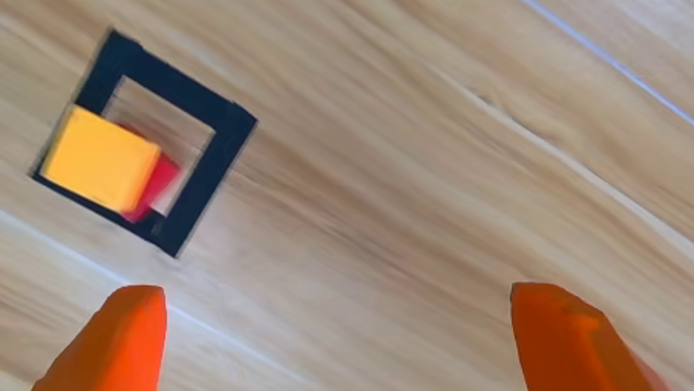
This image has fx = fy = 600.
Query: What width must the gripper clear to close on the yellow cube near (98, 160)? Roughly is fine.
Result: 2 inches
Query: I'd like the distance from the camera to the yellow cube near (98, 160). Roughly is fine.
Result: 12 inches
